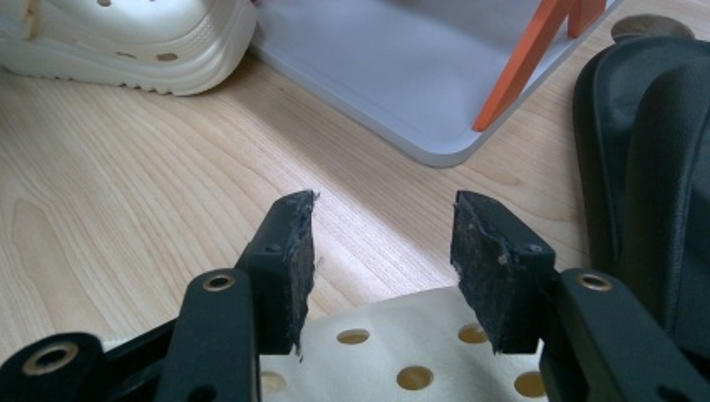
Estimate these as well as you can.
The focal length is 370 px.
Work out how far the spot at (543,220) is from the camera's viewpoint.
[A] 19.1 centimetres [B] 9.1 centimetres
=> A
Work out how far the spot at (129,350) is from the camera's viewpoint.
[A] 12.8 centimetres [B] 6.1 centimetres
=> B
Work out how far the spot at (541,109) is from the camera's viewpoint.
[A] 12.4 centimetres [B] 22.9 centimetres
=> B
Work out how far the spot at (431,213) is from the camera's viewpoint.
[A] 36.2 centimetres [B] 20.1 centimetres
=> B
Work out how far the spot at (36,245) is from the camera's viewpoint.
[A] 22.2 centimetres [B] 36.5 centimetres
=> A
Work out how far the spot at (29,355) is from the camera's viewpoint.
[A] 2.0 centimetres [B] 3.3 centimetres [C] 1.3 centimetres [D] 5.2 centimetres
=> D
